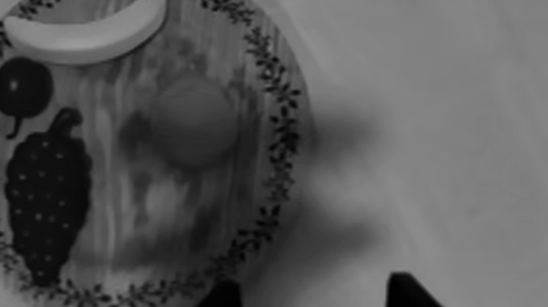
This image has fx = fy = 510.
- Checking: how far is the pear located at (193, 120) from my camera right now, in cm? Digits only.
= 35.2
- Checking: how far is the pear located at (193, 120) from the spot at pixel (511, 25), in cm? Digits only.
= 32.3
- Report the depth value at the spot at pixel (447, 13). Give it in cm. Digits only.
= 44.7
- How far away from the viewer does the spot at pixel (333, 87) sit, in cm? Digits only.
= 42.2
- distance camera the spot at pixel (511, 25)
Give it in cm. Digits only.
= 45.3
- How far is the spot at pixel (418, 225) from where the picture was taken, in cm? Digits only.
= 40.9
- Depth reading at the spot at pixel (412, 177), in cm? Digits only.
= 41.6
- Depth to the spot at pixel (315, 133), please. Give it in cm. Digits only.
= 41.3
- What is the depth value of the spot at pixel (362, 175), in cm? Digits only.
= 41.1
